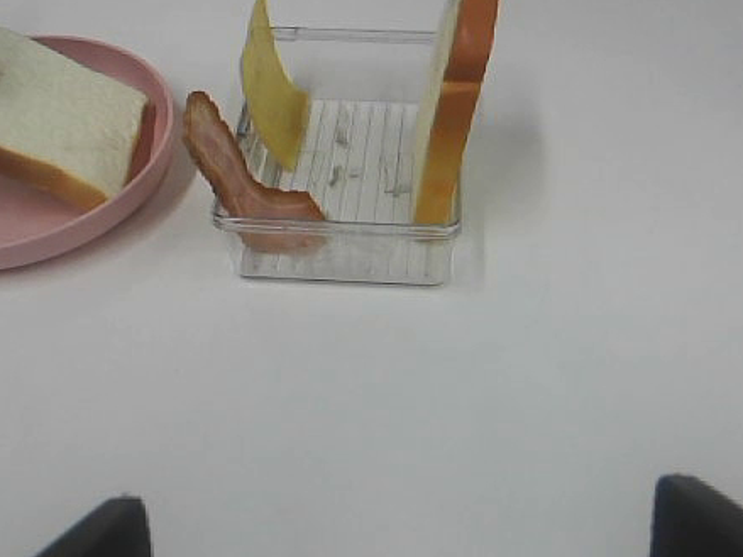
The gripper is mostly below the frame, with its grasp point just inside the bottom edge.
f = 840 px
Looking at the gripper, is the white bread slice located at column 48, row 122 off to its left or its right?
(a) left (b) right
(a)

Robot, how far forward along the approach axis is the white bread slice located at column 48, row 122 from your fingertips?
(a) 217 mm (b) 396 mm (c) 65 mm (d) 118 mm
(b)

